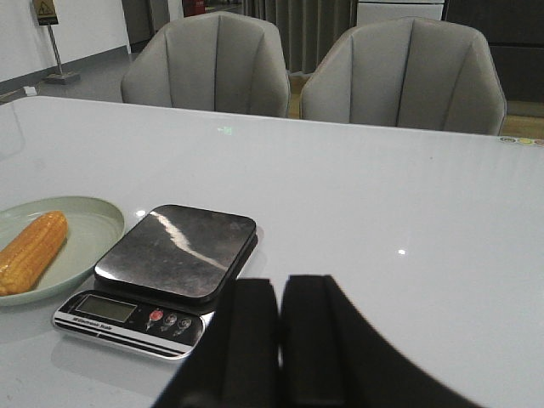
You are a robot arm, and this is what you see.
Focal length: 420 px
<question>How far do you reckon point x=466, y=144 is from point x=425, y=78, in inches?</question>
<answer>13.9 in</answer>
<question>What's the distance to point x=280, y=232 from the camera position, in inches?</question>
<answer>20.9 in</answer>
<question>Between point x=320, y=348 and point x=178, y=171, how far is it, in inches?</question>
<answer>24.8 in</answer>
<question>How far is point x=425, y=78 from where the picture was taken, in inches?</question>
<answer>40.9 in</answer>
<question>Which is the far one, point x=518, y=314 or point x=466, y=144?</question>
<answer>Point x=466, y=144</answer>
<question>What's the length of the vector from point x=280, y=232 to point x=132, y=214, in inches?</question>
<answer>8.3 in</answer>
<question>Checking: how far is point x=132, y=214 from my camera right now, in inches?</question>
<answer>22.7 in</answer>
